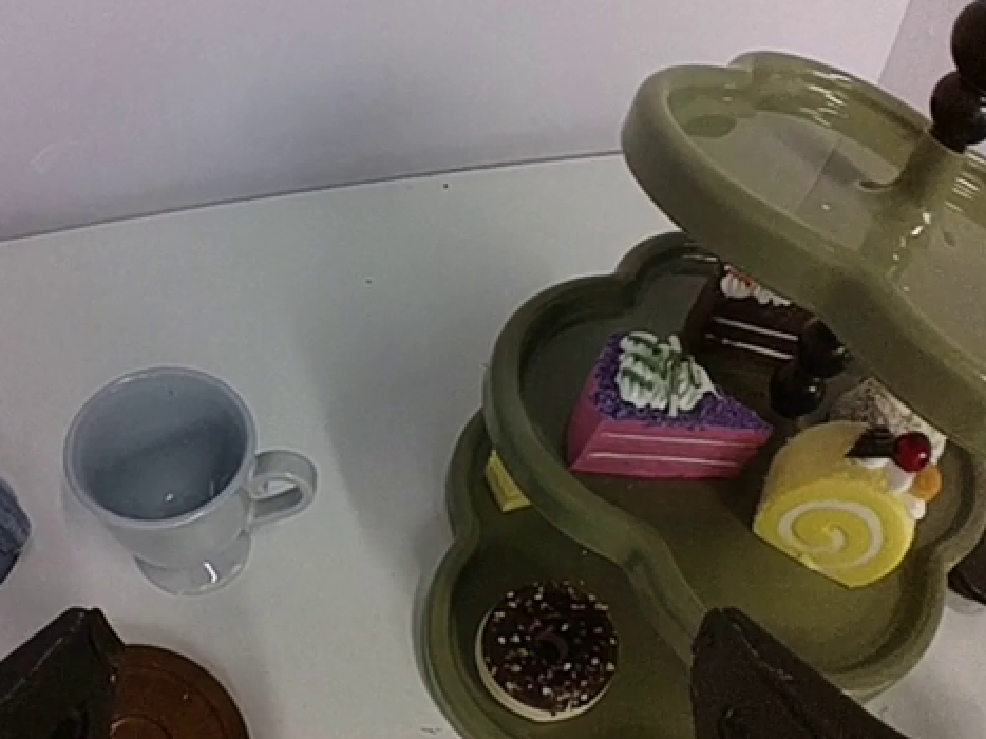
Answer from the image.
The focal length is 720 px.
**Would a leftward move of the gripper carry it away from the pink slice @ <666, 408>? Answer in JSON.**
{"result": true}

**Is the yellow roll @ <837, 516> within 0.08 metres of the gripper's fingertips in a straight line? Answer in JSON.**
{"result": false}

